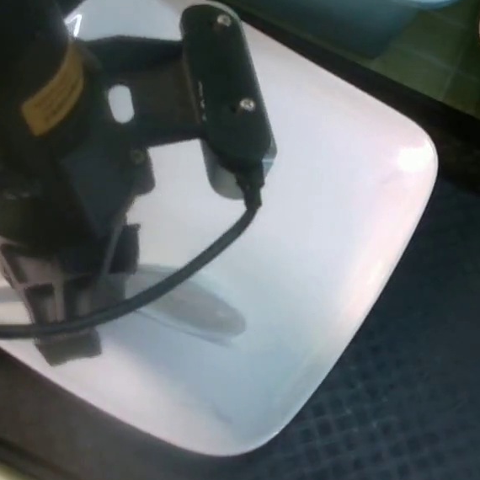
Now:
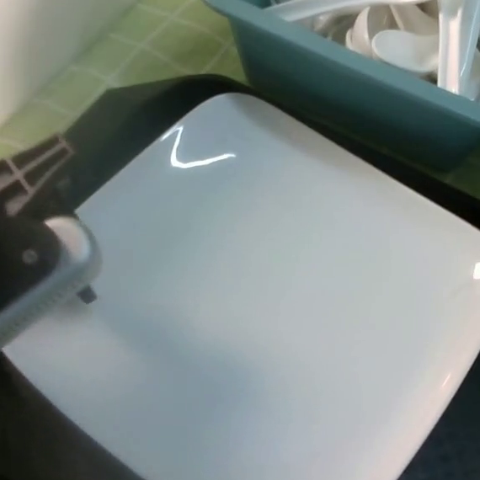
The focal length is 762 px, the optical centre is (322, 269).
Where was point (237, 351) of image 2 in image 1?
[157, 252]
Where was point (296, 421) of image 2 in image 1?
[223, 321]
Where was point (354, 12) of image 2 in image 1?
out of view
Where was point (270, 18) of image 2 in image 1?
out of view
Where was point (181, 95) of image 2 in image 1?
out of view
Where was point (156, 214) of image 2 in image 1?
hidden
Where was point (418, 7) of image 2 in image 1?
out of view
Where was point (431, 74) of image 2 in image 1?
out of view
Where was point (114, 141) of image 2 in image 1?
hidden
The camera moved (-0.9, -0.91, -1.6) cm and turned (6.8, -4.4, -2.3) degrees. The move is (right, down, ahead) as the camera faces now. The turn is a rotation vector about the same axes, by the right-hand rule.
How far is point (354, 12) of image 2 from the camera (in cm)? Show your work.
Same point in image 1: out of view, so can't triangulate
Estimated depth: about 50.2 cm
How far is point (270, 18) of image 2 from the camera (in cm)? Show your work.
Same point in image 1: out of view, so can't triangulate
Estimated depth: about 45.3 cm
